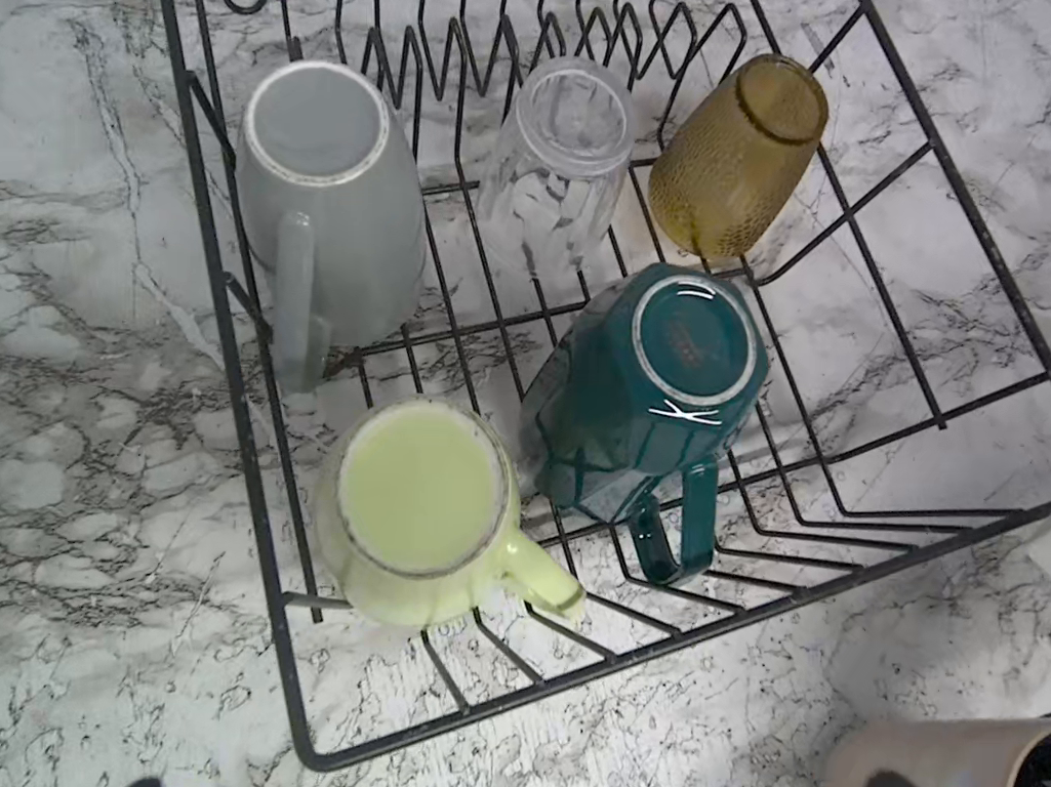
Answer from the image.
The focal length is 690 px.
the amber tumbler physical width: 62 mm.
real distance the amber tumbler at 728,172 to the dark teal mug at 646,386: 158 mm.
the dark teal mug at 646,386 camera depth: 238 mm.
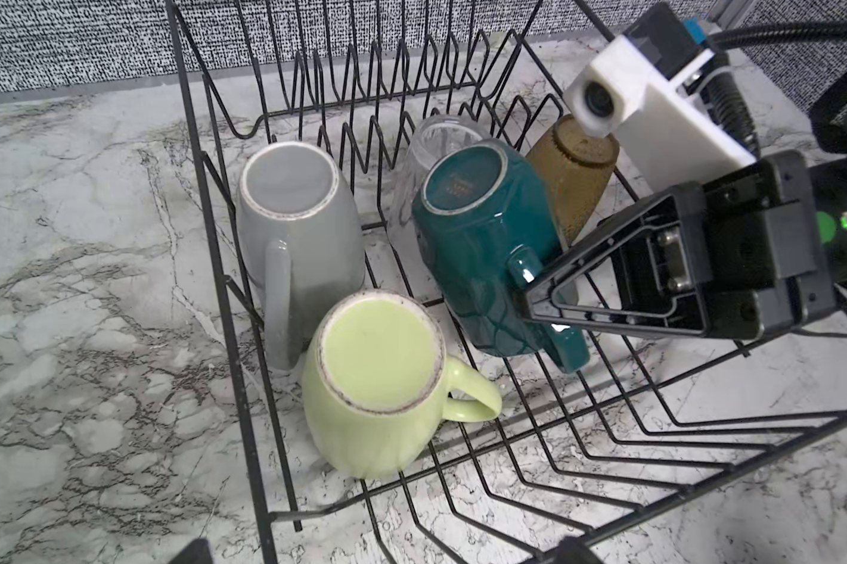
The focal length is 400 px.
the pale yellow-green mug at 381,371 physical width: 70 mm.
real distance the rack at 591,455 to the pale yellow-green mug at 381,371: 210 mm.
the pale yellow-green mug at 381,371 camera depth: 172 mm.
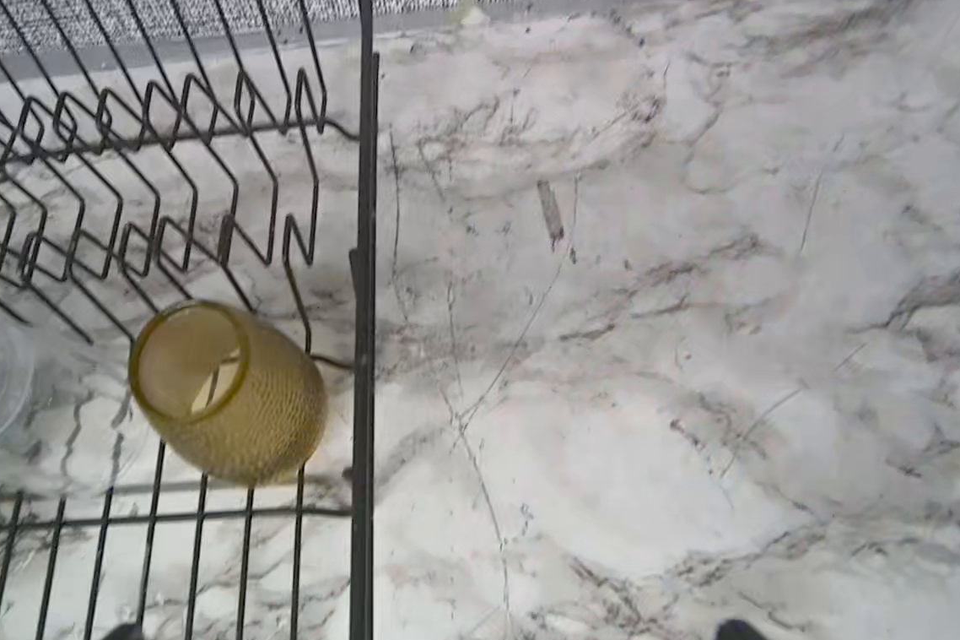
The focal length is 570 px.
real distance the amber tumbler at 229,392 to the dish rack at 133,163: 276 mm.
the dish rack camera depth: 412 mm.
